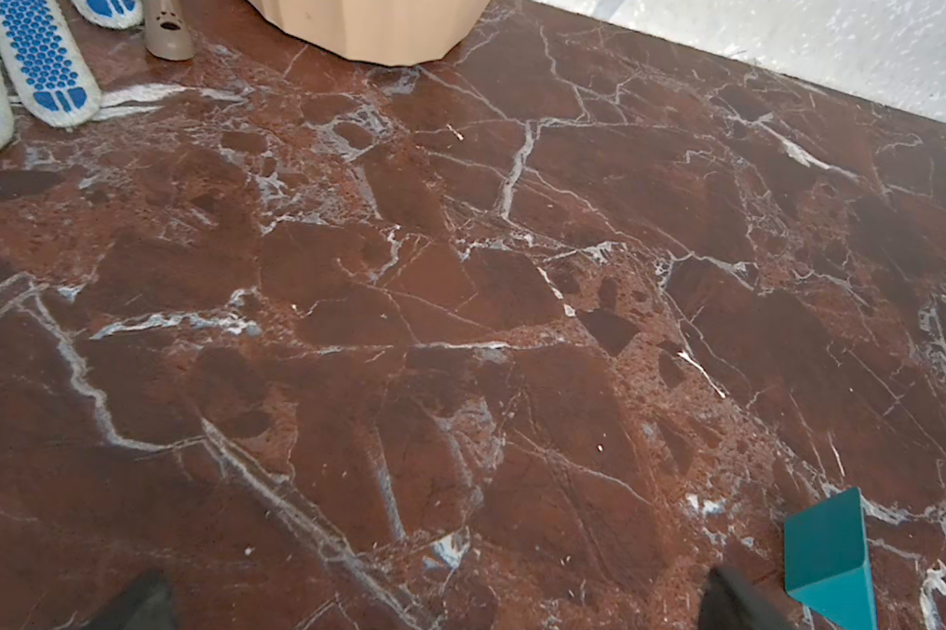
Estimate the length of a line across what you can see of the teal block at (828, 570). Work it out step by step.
True size ≈ 3.2 cm
Edge pixels: (785, 577), (870, 565)
Apparent size = √((870 - 785)² + (577 - 565)²) = 86 px
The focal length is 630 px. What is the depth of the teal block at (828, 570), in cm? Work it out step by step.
Distance = focal length · true size / apparent size = 630 · 3.2 / 86 = 23.4 cm
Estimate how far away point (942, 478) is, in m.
0.310
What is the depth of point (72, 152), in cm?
25.5
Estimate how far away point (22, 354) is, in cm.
20.4
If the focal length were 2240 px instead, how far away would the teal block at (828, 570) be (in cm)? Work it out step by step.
Distance = focal length · true size / apparent size = 2240 · 3.2 / 86 = 83.3 cm
